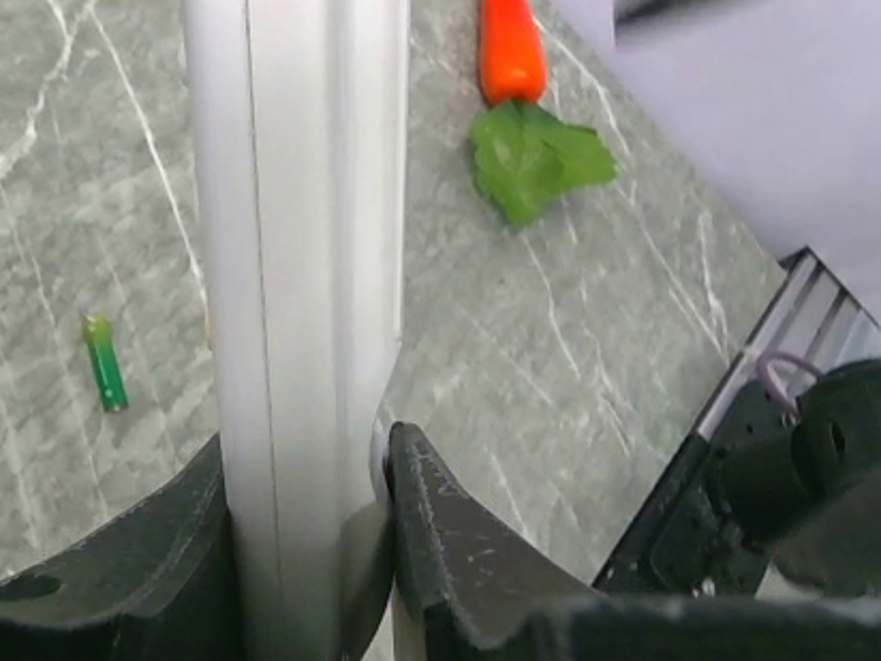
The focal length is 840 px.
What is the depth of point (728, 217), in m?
0.677
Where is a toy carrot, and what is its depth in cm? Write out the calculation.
Pixel: (509, 24)
Opposite edges: (480, 26), (535, 21)
Size in pixels = √((535 − 480)² + (26 − 21)²) = 55 px
Actual size ≈ 3.9 cm
Distance from the camera = focal length × actual size ÷ size in pixels = 840 × 3.9 ÷ 55 = 59.6 cm
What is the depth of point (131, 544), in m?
0.089
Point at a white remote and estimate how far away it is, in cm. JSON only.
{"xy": [296, 206], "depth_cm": 8.0}
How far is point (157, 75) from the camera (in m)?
0.454
